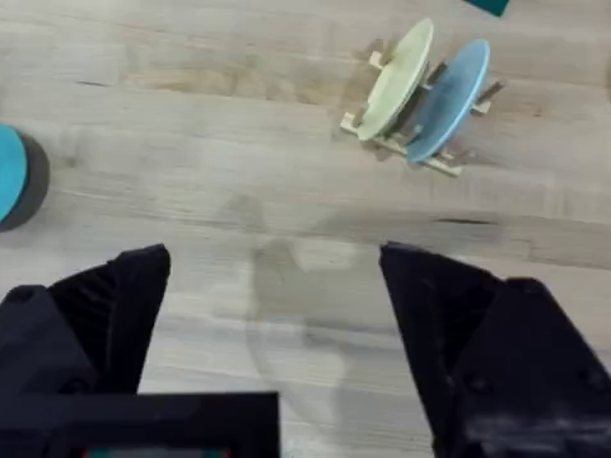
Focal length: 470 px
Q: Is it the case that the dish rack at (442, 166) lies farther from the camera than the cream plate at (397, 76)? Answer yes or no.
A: yes
